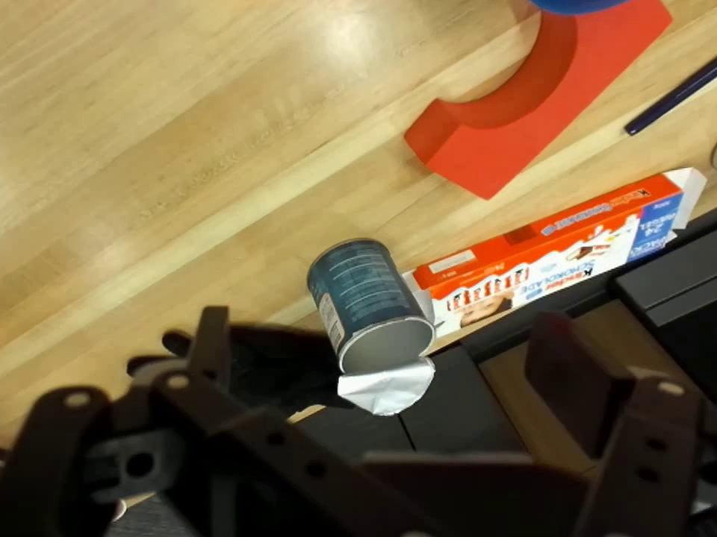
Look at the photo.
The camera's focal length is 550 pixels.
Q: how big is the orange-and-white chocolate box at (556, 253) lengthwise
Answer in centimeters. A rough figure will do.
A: It's about 26 cm long.
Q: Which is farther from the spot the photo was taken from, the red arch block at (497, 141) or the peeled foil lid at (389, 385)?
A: Farther: the peeled foil lid
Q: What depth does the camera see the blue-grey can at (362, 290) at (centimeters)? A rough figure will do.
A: Somewhere near 40 cm.
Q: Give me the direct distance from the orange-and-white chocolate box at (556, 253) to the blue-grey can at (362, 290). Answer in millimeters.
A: Around 201 mm.
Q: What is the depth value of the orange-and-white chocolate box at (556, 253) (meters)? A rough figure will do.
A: That's 0.48 m.
